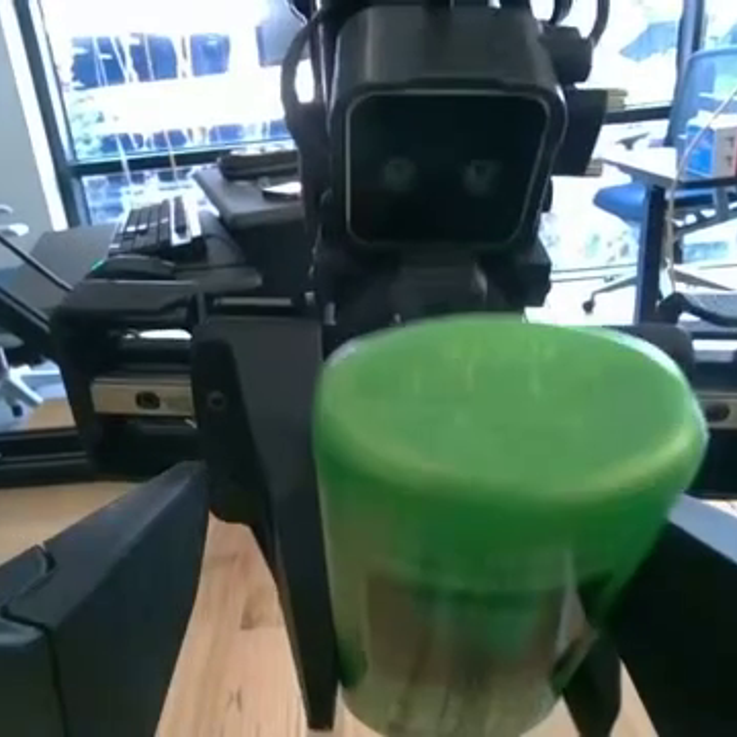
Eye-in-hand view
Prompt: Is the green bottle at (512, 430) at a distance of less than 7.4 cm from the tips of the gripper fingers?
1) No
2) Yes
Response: 2

